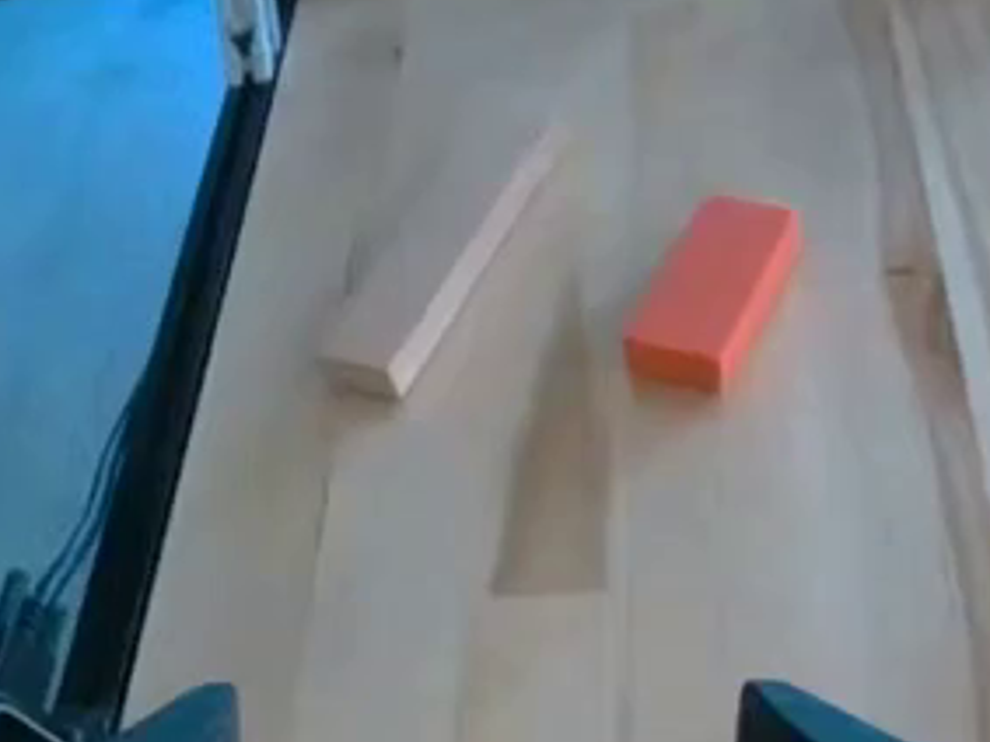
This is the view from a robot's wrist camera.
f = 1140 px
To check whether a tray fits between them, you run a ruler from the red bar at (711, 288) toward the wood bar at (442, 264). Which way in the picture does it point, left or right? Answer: left
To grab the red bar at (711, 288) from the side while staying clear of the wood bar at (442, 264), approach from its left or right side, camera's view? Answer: right
